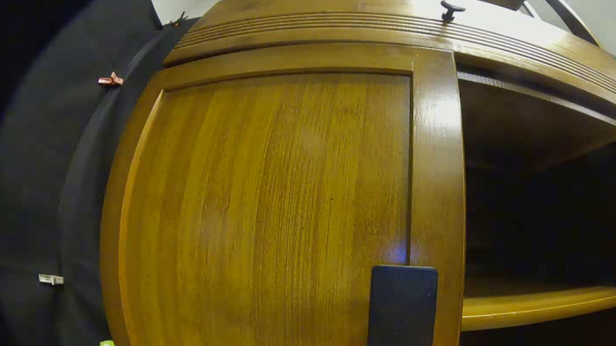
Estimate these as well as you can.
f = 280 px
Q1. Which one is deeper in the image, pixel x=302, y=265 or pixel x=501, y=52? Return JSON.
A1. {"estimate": "pixel x=501, y=52"}

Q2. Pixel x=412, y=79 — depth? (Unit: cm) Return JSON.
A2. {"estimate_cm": 17.7}

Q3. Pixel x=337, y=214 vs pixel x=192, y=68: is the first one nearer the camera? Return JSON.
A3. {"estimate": true}

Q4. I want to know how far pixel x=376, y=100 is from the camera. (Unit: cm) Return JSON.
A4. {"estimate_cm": 17.9}

